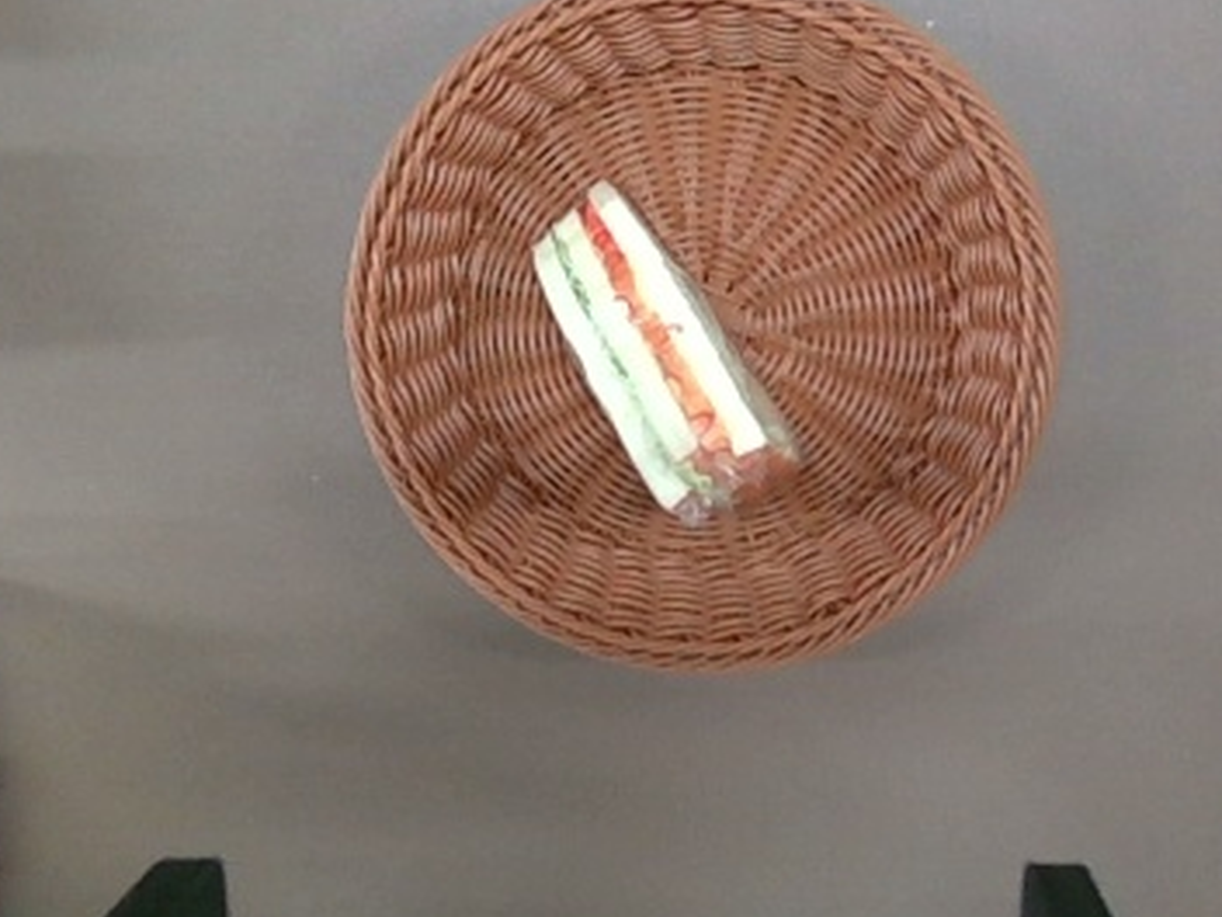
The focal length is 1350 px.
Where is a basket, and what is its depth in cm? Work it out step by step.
Position in the image: (449, 474)
Opposite edges: (345, 316), (1057, 316)
Size in the image = 1057 - 345 = 712 px
Physical size: about 29.3 cm
Distance from the camera = focal length * physical size / size in the image = 1350 * 29.3 / 712 = 55.6 cm
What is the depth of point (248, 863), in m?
0.666
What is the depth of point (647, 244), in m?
0.543
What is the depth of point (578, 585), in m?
0.600
